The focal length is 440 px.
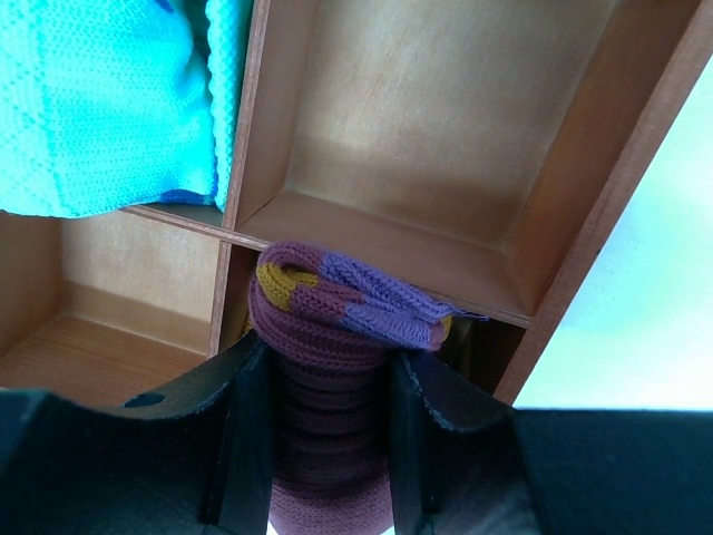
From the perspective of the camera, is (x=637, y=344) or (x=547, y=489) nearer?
(x=547, y=489)

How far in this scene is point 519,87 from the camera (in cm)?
13.2

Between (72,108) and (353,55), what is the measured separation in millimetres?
81

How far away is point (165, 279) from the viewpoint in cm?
18.0

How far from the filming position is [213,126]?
10.8cm

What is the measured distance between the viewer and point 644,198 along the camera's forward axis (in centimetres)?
14.1

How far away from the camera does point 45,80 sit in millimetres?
83

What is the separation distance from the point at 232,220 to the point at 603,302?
133mm

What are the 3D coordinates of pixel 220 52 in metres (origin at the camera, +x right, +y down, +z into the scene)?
(-0.030, -0.048, 0.095)

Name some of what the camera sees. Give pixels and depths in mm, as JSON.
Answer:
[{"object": "wooden box", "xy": [579, 212], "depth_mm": 105}, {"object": "socks", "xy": [334, 323], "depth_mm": 104}]

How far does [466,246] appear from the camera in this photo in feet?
0.493

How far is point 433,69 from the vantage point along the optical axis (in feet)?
0.436

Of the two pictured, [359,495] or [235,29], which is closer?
[235,29]

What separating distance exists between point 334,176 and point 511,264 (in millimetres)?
67

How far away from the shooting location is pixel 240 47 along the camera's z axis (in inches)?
3.84

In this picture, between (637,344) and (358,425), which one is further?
(637,344)

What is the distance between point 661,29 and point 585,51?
35mm

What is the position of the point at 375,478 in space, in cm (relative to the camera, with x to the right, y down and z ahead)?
(0.6, 5.7, 12.0)
